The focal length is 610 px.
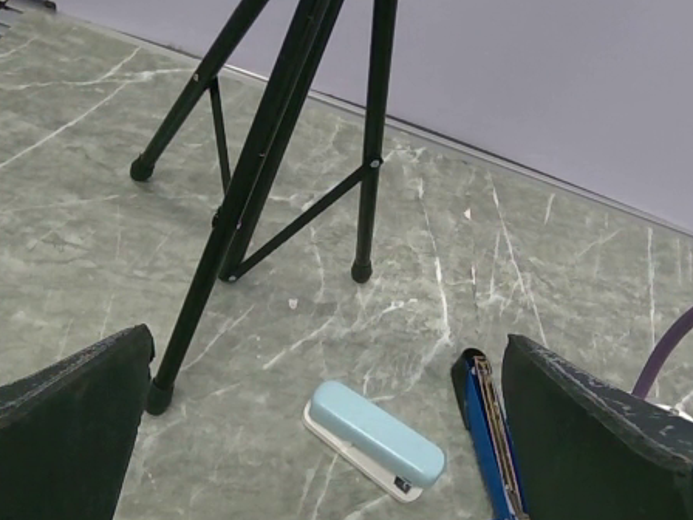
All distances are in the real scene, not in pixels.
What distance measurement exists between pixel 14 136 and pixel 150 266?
171 mm

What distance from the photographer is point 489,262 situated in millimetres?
637

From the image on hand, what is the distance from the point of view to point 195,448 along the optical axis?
0.414 m

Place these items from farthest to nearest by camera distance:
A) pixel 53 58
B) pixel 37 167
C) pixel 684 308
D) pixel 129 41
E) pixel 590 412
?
pixel 684 308
pixel 129 41
pixel 53 58
pixel 37 167
pixel 590 412

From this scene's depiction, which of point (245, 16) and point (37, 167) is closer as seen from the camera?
point (245, 16)

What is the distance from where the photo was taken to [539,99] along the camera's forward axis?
27.77 inches

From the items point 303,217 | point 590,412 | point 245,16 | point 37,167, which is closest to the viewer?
point 590,412

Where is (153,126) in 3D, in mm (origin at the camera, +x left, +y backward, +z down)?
(185, -583, -128)

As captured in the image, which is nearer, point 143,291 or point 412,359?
point 143,291

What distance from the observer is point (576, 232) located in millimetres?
722

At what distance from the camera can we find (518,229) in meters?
0.687

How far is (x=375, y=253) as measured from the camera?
586 millimetres

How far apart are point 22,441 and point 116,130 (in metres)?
0.521

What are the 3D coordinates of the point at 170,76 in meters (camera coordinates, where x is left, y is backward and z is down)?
(0.183, -0.635, -0.191)

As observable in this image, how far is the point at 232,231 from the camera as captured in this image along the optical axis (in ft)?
1.137

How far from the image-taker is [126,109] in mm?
583

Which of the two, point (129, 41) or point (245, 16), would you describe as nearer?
point (245, 16)

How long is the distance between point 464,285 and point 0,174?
0.425 metres

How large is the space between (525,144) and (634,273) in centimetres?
20.4

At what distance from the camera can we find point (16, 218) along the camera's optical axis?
1.548ft

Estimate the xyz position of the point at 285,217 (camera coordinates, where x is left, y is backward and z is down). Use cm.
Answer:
(5.8, -57.5, -4.0)

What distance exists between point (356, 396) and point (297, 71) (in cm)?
23.6

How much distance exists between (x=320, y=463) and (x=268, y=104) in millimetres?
263
